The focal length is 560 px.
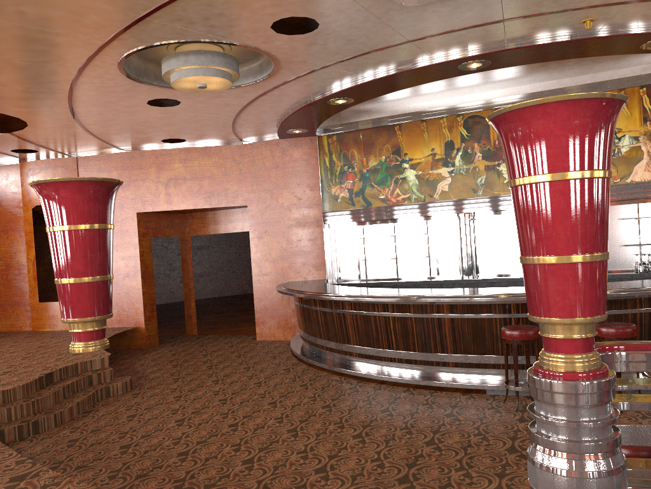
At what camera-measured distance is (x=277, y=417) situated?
18.2 ft

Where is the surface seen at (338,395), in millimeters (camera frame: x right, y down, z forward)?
(143, 1571, 6185)

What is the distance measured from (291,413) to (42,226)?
1371 centimetres

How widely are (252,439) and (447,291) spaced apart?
2.66 metres

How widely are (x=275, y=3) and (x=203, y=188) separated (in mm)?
6012

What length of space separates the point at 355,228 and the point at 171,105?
364 centimetres

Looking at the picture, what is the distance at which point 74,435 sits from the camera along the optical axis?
17.7 ft

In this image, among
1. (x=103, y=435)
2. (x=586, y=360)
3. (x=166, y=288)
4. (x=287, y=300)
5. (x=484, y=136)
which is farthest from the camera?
(x=166, y=288)

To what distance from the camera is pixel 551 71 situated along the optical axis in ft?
25.3

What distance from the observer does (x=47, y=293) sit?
16.6m

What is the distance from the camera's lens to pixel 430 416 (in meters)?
5.25

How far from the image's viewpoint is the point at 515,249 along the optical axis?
28.8 ft

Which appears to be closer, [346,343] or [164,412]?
[164,412]

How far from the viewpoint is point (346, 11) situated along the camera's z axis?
15.6ft

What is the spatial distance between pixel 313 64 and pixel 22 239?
292 inches

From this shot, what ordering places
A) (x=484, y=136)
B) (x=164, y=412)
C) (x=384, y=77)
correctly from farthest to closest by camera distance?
(x=484, y=136) > (x=384, y=77) > (x=164, y=412)

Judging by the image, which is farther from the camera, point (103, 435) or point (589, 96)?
point (103, 435)

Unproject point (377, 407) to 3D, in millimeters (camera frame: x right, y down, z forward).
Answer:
(527, 1553, 5662)

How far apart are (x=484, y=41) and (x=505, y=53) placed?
35 centimetres

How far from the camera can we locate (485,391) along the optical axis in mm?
6151

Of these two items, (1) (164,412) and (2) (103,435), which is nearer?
(2) (103,435)

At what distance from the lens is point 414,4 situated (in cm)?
453

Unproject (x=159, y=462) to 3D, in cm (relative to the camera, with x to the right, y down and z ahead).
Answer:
(-134, 170, 456)
